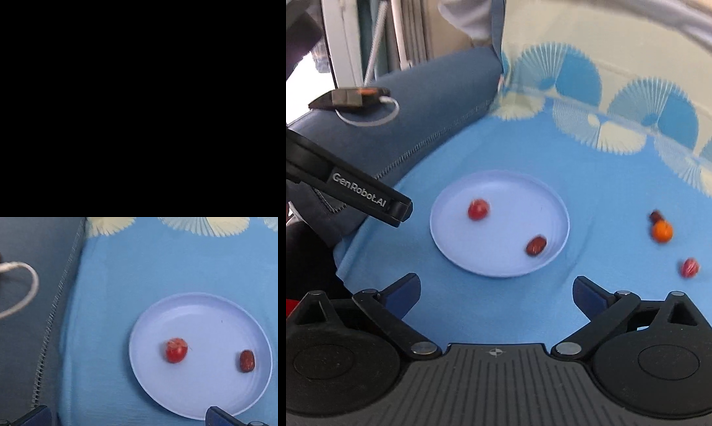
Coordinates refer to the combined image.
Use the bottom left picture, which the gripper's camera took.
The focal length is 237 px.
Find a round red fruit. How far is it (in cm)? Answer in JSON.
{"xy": [176, 350], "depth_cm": 31.0}
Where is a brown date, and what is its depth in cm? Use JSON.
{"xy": [247, 361], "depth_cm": 29.9}
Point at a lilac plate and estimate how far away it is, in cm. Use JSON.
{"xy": [207, 326], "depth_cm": 35.1}
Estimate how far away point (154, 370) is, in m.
0.316
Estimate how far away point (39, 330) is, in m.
0.298
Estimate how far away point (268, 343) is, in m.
0.301
